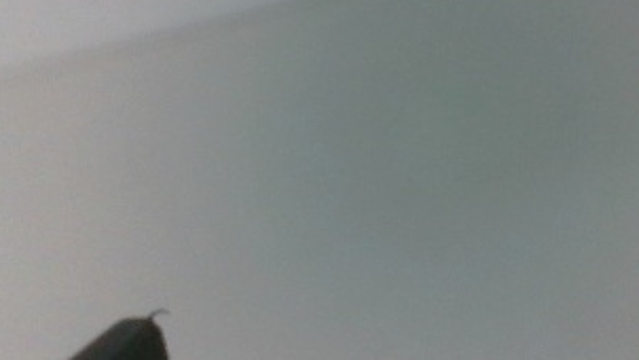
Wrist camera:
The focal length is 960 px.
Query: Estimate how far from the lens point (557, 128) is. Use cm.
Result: 58.8 centimetres
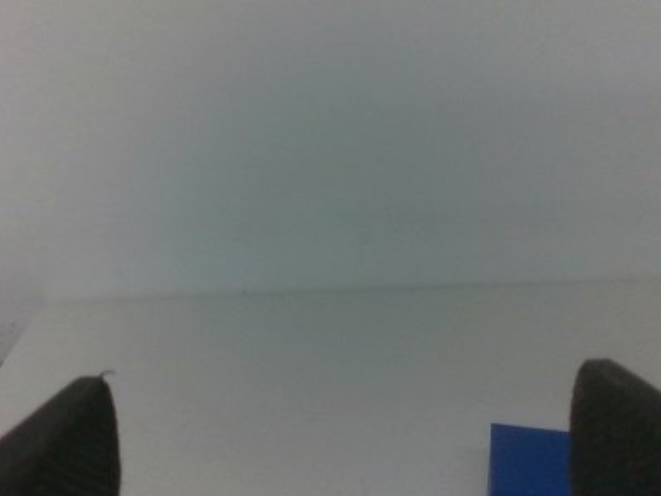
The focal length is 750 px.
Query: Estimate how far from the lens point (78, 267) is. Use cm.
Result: 63.6 centimetres
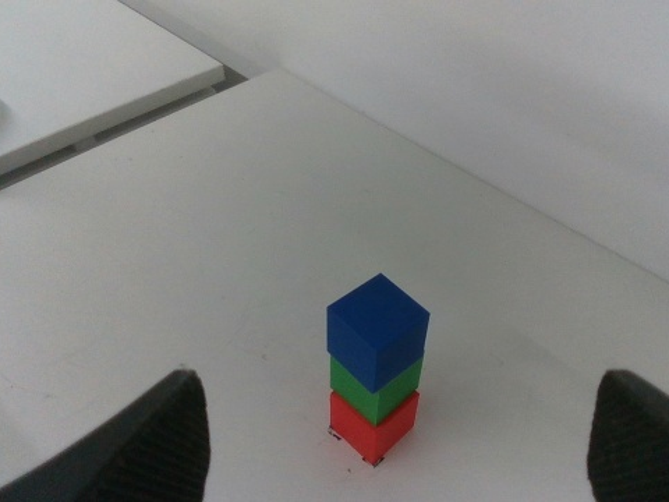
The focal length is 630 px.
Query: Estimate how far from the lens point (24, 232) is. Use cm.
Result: 67.3 centimetres
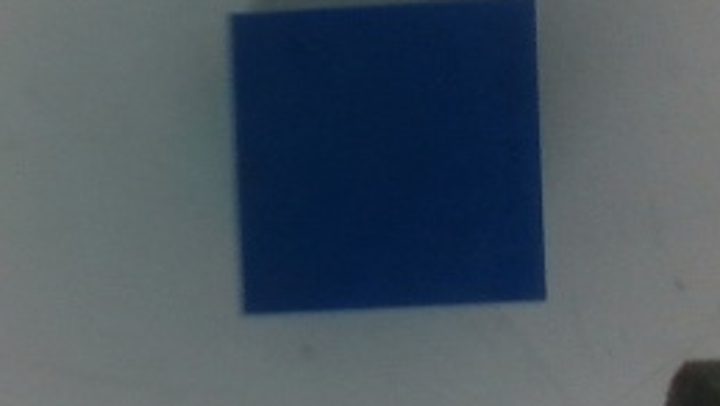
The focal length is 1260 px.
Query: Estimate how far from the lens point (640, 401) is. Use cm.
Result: 26.2 centimetres
